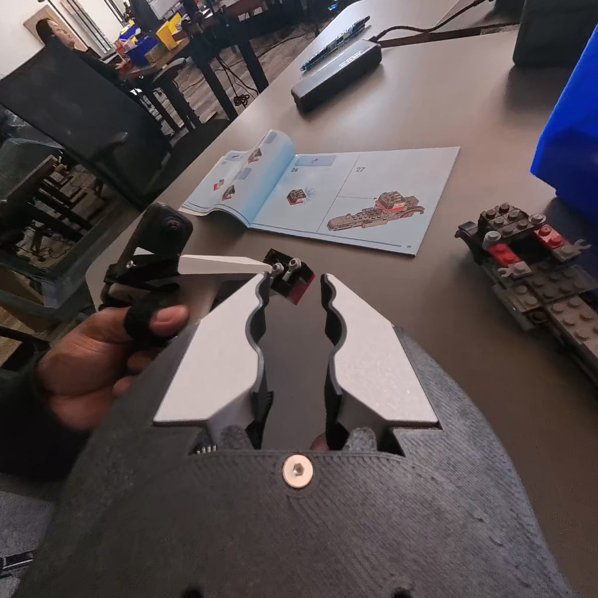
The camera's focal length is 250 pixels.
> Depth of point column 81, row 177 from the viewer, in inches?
158.4 inches
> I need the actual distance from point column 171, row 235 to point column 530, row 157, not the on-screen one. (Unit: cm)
32.7 centimetres
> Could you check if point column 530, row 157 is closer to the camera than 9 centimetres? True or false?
False
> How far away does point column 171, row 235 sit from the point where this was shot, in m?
0.258 metres
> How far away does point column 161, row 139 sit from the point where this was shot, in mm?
1382 millimetres
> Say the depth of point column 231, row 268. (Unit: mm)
161 millimetres
